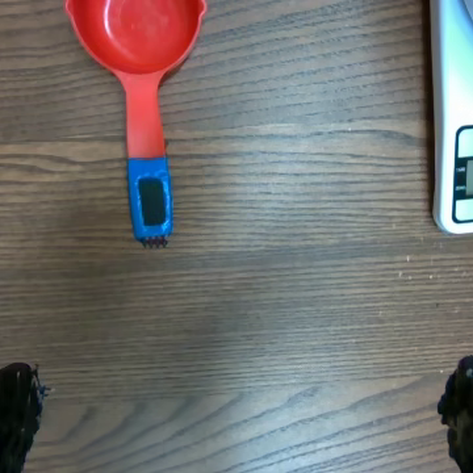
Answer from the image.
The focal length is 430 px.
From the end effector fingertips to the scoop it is 8.1 inches.
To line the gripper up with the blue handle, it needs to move 2.1 inches left.
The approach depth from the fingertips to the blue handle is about 5.9 inches.
